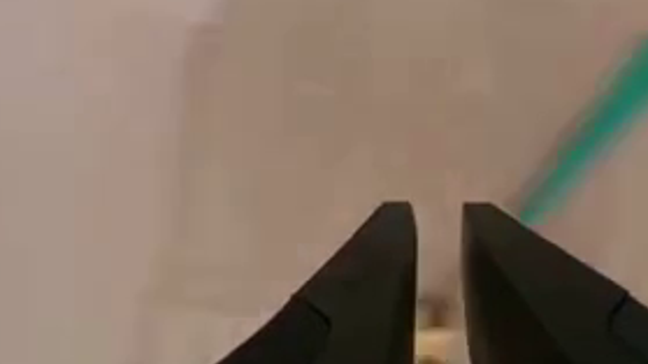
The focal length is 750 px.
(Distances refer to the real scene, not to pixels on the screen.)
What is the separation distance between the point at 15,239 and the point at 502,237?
0.644 feet

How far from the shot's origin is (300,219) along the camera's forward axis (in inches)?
9.86

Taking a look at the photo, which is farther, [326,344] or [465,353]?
[465,353]

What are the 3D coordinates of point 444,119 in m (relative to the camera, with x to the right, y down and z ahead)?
(0.040, -0.021, 0.245)

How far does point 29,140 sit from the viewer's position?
242mm

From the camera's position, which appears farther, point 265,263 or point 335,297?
point 265,263

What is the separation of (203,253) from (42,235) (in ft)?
0.17

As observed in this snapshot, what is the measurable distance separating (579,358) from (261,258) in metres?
0.19

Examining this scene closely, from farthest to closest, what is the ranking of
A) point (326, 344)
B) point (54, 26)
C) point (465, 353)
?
point (465, 353) > point (54, 26) > point (326, 344)

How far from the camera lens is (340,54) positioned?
24.0cm

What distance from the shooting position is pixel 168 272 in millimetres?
252

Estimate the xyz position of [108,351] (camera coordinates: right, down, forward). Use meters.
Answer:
(-0.070, 0.055, 0.257)

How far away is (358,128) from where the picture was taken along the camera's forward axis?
0.24 meters

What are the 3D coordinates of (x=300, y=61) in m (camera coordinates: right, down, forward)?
(-0.007, -0.039, 0.240)

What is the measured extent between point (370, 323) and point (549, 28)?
0.636ft

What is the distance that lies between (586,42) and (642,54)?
2.0 centimetres

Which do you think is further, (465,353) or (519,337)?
(465,353)

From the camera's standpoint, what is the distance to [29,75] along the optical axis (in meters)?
0.24

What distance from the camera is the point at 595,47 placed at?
242 mm

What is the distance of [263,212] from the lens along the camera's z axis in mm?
249

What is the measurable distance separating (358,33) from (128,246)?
0.10m

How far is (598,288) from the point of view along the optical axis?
0.254 feet

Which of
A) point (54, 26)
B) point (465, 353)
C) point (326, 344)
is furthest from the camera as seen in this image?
point (465, 353)
